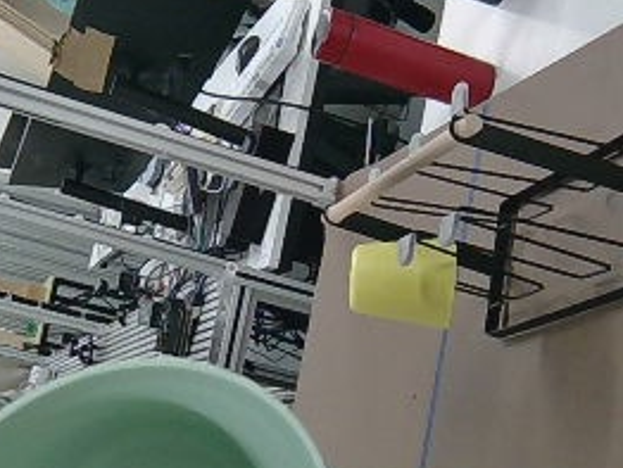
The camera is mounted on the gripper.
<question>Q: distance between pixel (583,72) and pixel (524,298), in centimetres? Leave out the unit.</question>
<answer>20.4</answer>
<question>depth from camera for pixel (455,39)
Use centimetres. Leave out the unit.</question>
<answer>156.5</answer>
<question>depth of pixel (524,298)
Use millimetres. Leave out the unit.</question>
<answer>973</answer>
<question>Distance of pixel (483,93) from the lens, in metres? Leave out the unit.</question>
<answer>1.402</answer>
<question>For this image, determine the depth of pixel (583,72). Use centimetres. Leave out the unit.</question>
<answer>99.6</answer>
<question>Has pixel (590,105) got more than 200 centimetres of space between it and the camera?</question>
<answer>No.</answer>
